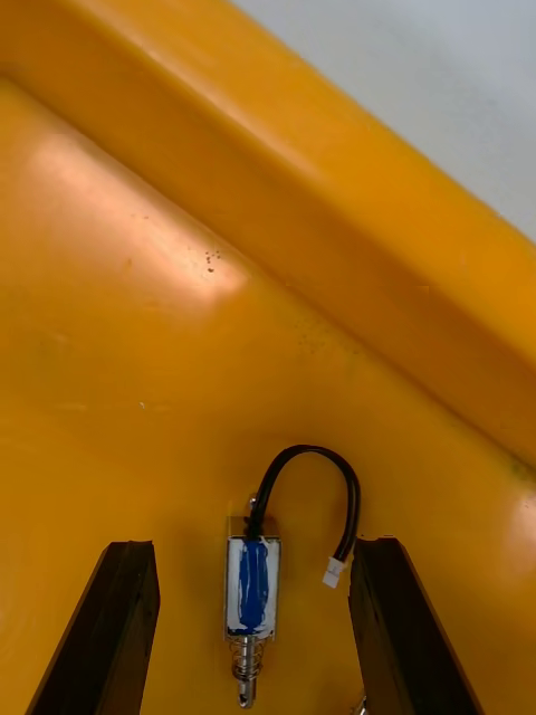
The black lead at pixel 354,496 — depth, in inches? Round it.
Around 5 in.
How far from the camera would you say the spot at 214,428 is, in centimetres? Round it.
It's roughly 13 cm from the lens.
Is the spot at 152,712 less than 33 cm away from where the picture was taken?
Yes.
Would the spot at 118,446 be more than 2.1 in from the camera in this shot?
Yes.
